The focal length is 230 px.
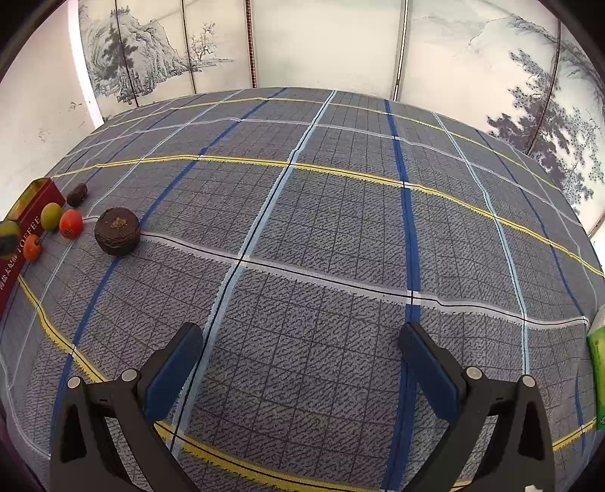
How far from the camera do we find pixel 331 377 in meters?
0.099

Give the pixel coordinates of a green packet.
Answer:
(597,374)

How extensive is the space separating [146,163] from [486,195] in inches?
15.68

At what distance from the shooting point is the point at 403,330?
0.336 feet

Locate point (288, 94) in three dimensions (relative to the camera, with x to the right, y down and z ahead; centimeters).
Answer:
(-2.3, -30.7, 36.0)

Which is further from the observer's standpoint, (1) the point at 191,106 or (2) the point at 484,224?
(1) the point at 191,106

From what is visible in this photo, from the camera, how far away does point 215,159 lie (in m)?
0.213

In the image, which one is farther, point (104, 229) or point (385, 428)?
point (104, 229)

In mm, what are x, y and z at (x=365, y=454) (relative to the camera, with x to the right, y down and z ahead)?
(29, 89, 75)

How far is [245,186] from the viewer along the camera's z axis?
182mm

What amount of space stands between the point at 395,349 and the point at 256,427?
0.078m

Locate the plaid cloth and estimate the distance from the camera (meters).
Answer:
(340,226), 0.154 meters

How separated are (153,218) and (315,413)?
0.182 meters

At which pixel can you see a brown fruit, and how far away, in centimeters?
(117, 231), 13.0 centimeters

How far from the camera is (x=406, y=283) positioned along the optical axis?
12.8 centimetres

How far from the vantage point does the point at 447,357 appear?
0.071m

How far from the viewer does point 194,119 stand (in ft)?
0.999

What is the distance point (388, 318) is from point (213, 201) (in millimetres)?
151

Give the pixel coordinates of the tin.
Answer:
[34, 211]

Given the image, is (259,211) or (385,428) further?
(259,211)

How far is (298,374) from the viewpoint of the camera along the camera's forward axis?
0.100 metres
